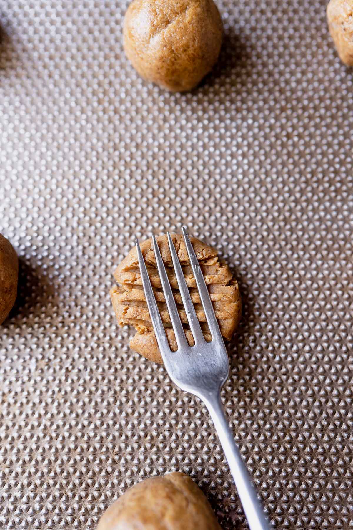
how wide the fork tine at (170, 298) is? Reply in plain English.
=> It's about 0.3 centimeters across.
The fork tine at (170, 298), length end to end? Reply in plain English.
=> Estimated 4.3 centimeters.
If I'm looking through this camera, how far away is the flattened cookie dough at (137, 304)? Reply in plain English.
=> Roughly 27.9 centimeters from the viewpoint.
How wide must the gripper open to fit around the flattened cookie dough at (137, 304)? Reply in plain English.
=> Approximately 4.9 centimeters.
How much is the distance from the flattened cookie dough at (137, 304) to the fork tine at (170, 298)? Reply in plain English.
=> ~1.5 centimeters
